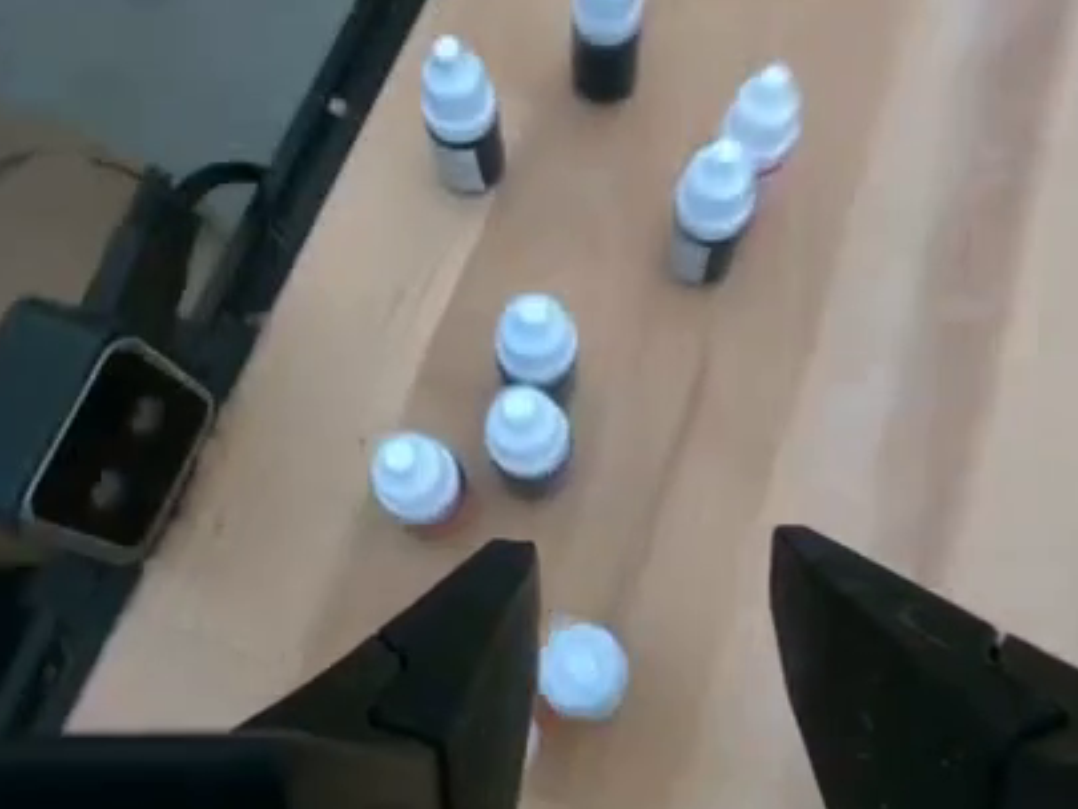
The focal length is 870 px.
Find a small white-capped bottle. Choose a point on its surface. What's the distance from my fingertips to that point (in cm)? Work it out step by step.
Where the fingertips would meet: pixel (657, 561), depth ≈ 10.9 cm
Small white-capped bottle: pixel (459, 99), depth ≈ 20.5 cm
Forward = object depth - fingertip depth = 20.5 - 10.9 = 9.6 cm
Right of the fingertips ≈ -3.8 cm
Down from the fingertips ≈ -9.3 cm
Straight-line distance = √(forward² + right² + down²) = √(9.6² + (-3.8)² + (-9.3)²) = 13.9 cm
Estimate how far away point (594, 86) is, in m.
0.242
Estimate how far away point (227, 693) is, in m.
0.201
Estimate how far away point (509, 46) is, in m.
0.255
